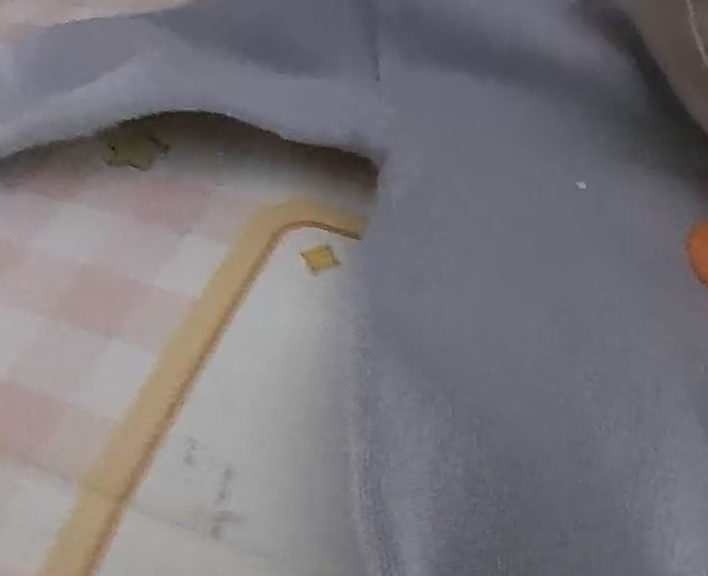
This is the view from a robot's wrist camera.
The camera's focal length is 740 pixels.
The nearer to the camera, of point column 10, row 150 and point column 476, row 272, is point column 476, row 272.
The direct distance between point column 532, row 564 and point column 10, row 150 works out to 9.7 inches.
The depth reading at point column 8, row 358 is 8.5 inches.
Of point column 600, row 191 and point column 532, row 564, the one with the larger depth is point column 600, row 191.
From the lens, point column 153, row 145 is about 11.6 inches away.
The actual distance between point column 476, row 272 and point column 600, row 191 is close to 2.9 inches.
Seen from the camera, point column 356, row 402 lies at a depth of 7.7 inches.
